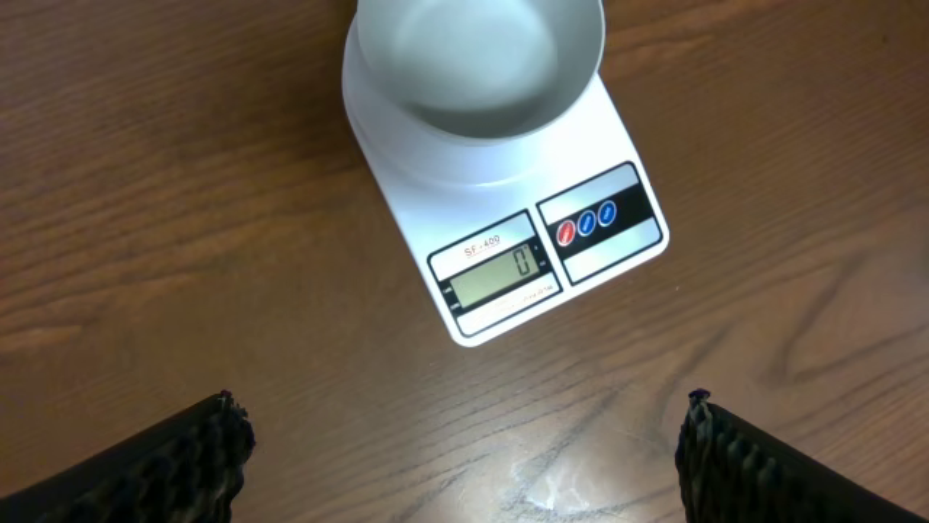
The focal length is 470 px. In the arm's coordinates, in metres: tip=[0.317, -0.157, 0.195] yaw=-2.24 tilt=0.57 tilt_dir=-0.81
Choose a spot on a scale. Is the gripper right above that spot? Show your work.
Scale: at (530, 218)
Spot straight below the gripper: (437, 349)
Error right in the picture ≈ 0.054 m
Error up in the picture ≈ 0.080 m
Picture right, in the arm's axes = (cos(yaw), sin(yaw)) = (cos(-2.24), sin(-2.24)) = (-0.620, -0.784)
Picture up, in the arm's axes = (-sin(yaw), cos(yaw)) = (0.784, -0.620)
Move = error right · picture right + error up · picture up = 0.054 · (-0.620, -0.784) + 0.080 · (0.784, -0.620) = (0.029, -0.092) m
New position = tip + move = (0.317, -0.157) + (0.029, -0.092) = (0.346, -0.249) m
Distance to move = √(0.029² + (-0.092)²) = 0.096 m
Lined up (within 0.02 m)? 0.096 ≥ 0.02, so no
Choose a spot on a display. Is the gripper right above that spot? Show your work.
Display: at (511, 268)
Spot straight below the gripper: (437, 349)
Error right in the picture ≈ 0.043 m
Error up in the picture ≈ 0.051 m
Picture right, in the arm's axes = (cos(yaw), sin(yaw)) = (cos(-2.24), sin(-2.24)) = (-0.620, -0.784)
Picture up, in the arm's axes = (-sin(yaw), cos(yaw)) = (0.784, -0.620)
Move = error right · picture right + error up · picture up = 0.043 · (-0.620, -0.784) + 0.051 · (0.784, -0.620) = (0.013, -0.065) m
New position = tip + move = (0.317, -0.157) + (0.013, -0.065) = (0.330, -0.222) m
Distance to move = √(0.013² + (-0.065)²) = 0.066 m
Lined up (within 0.02 m)? 0.066 ≥ 0.02, so no
